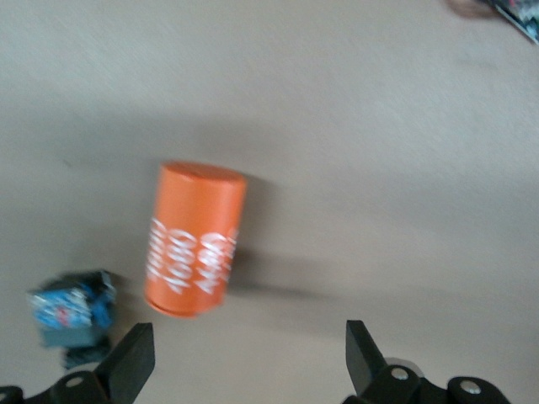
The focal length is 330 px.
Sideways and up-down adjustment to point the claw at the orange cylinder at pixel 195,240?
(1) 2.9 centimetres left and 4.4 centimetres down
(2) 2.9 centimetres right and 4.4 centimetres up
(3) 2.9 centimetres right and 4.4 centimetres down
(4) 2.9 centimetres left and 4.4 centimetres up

4

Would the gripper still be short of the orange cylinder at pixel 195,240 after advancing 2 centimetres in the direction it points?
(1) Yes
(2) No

2

